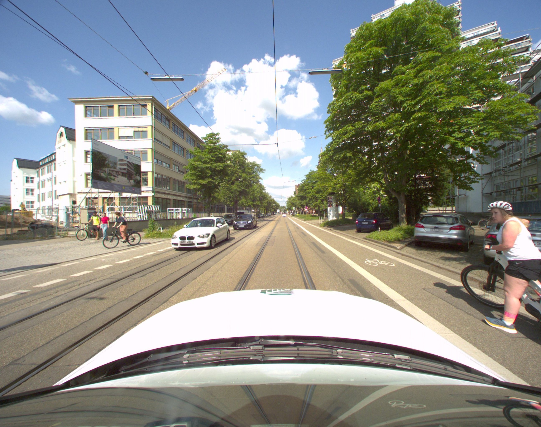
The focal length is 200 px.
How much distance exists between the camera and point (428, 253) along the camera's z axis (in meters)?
7.45

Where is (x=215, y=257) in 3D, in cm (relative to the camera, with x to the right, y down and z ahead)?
(-203, 156, 703)

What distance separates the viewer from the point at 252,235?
1424 cm

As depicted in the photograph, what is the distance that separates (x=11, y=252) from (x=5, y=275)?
15.9ft

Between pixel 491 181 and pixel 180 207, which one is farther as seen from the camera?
pixel 180 207

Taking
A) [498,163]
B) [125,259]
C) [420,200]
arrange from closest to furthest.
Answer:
[125,259], [420,200], [498,163]

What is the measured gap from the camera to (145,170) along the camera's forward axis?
3387 centimetres

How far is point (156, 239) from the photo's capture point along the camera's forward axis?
45.9 feet

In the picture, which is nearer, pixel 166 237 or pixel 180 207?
pixel 166 237

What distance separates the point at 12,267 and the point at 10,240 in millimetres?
11068

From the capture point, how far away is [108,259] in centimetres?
743

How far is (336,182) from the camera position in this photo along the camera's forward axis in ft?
75.1

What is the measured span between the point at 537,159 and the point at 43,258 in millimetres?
30079

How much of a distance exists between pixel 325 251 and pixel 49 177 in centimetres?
8692

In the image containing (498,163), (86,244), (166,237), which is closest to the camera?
(86,244)

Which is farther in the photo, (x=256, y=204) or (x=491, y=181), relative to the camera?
(x=256, y=204)

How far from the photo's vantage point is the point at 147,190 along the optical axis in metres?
34.0

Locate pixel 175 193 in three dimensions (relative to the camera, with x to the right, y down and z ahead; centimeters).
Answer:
(-2020, -383, 4155)

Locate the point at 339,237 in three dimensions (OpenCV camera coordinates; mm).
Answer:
(4110, 1563, 12742)

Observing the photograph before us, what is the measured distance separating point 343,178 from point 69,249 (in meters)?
22.5

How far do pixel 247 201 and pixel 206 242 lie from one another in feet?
133

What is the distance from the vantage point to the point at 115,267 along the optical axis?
20.2 feet

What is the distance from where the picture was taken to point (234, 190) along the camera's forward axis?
33.8 meters
